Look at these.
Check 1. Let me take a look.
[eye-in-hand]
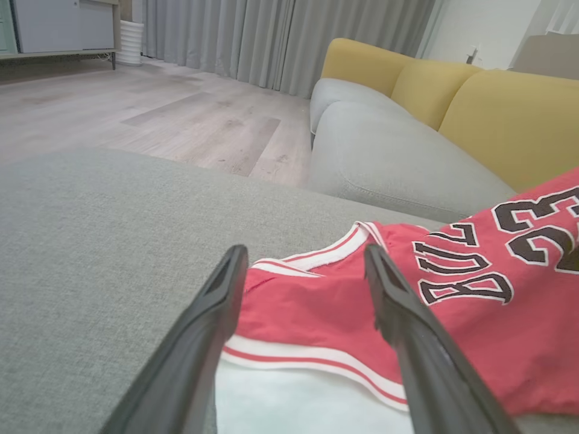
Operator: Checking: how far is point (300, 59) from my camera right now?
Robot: 3.3 m
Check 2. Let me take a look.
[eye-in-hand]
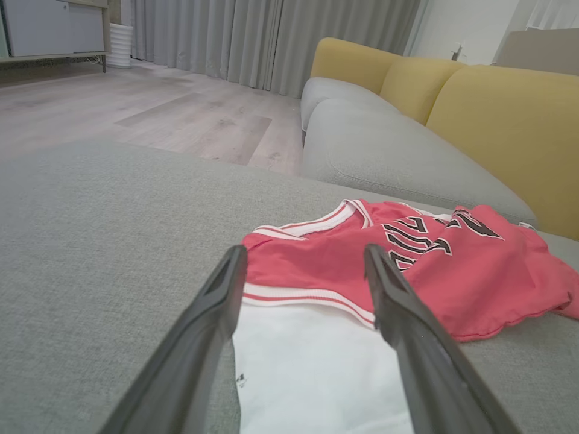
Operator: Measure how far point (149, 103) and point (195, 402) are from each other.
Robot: 2.3 m
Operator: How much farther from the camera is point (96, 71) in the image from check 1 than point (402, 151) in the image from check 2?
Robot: 1.6 m
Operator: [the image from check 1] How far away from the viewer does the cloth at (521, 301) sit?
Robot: 0.2 m
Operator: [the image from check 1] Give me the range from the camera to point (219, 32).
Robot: 3.3 m
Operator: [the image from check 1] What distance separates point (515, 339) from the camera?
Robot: 0.2 m
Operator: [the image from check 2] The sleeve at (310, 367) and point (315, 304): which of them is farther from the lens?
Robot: point (315, 304)
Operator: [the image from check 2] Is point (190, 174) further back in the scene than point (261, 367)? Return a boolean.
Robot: true
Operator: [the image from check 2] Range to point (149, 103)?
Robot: 2.0 m
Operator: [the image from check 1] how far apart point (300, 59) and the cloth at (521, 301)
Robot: 3.6 m
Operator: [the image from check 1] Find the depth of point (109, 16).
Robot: 2.3 m
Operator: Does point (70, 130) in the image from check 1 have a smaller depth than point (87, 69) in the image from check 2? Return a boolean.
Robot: true
